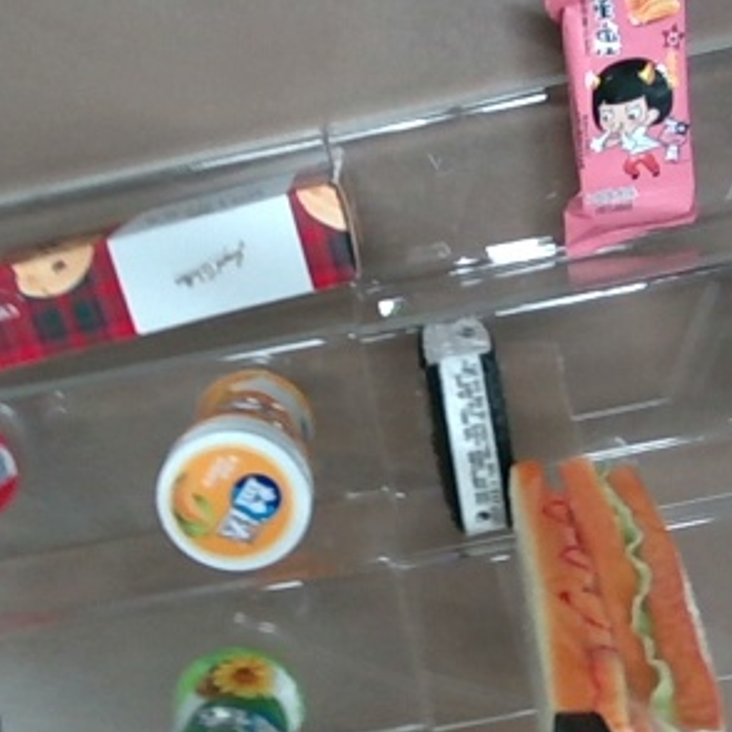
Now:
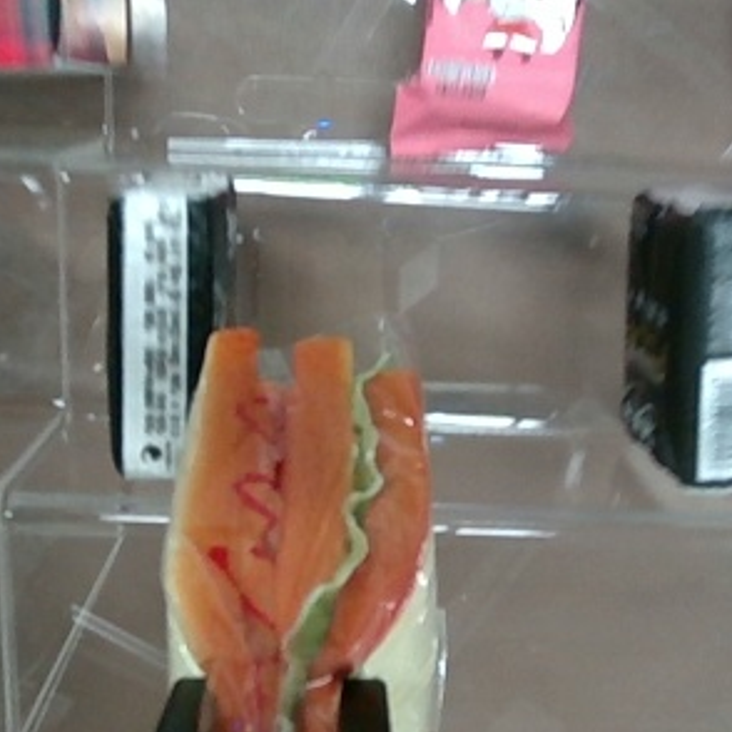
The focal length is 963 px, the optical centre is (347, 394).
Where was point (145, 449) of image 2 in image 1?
[478, 514]
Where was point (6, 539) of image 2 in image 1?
[404, 594]
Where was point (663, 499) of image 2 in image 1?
out of view
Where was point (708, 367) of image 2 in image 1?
out of view
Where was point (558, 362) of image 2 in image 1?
[715, 365]
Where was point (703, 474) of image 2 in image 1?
out of view
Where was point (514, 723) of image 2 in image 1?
out of view
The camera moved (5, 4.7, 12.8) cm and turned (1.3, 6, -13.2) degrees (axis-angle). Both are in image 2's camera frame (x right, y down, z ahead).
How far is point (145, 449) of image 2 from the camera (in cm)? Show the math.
Same point in image 1: (478, 514)
Lens distortion: small
Corrected for the turn = (478, 514) rotated by (-1.3, -6, 13.2) degrees = (344, 550)
Parallax in x = 344 - 145 = 199 px
Pixels from centre = 344 - 347 = -3 px
Depth = (focal length × move right - pixels from centre × move ahead) / parallax = (963 × 5 - (-3) × 12.8) / 199 = (4815 - (-38.4)) / 199 = 4853.4 / 199 = 24.4 cm
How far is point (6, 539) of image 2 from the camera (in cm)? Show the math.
Same point in image 1: (404, 594)
Lens distortion: small
Corrected for the turn = (404, 594) rotated by (-1.3, -6, 13.2) degrees = (254, 613)
Parallax in x = 254 - 6 = 248 px
Pixels from centre = 254 - 347 = -93 px
Depth = (focal length × move right - pixels from centre × move ahead) / parallax = (963 × 5 - (-93) × 12.8) / 248 = (4815 - (-1190.4)) / 248 = 6005.4 / 248 = 24.2 cm
